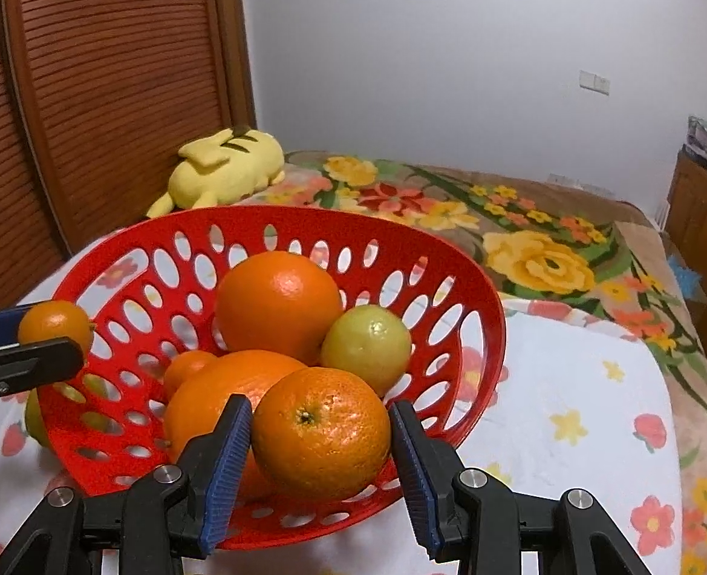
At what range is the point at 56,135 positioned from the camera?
587 millimetres

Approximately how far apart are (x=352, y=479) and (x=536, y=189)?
1.334 m

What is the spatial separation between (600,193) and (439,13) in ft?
4.206

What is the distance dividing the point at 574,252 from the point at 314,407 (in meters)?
1.021

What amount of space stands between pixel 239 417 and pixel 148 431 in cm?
12.7

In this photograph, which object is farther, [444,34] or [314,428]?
[444,34]

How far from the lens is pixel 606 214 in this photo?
107.1cm

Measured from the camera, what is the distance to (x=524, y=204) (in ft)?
3.644

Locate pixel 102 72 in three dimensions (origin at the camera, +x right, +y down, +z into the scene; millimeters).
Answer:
(-596, -545, 649)

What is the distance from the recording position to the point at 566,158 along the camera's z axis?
1.698m

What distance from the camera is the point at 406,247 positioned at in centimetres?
24.1

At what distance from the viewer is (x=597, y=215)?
1.068 m

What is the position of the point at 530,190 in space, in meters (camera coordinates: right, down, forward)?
(0.627, -0.343, 1.183)

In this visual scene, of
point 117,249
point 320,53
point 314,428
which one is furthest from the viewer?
point 320,53

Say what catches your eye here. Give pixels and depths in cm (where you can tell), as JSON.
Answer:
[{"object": "slatted wooden door", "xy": [27, 89]}, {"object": "red perforated basket", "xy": [305, 217], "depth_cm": 27.4}]

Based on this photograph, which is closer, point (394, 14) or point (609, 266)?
point (609, 266)

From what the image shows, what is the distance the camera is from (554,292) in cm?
77.4

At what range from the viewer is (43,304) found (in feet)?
0.410
